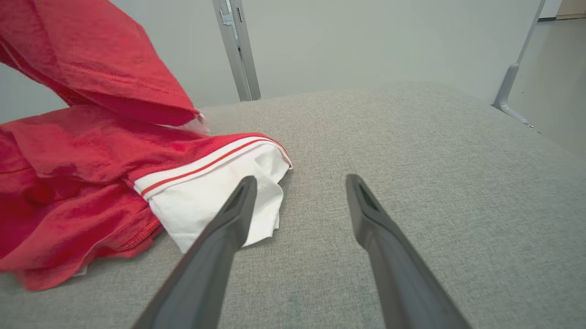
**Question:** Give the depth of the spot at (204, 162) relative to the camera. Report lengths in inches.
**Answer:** approx. 7.7 in

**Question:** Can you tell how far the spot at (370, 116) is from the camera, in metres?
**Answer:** approx. 0.311 m

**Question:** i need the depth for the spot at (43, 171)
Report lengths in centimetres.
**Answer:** approx. 17.5 cm

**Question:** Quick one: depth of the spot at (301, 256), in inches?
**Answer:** approx. 6.6 in

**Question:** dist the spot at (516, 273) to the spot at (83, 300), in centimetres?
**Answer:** approx. 30.9 cm

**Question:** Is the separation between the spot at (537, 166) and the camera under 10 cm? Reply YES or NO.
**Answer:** NO

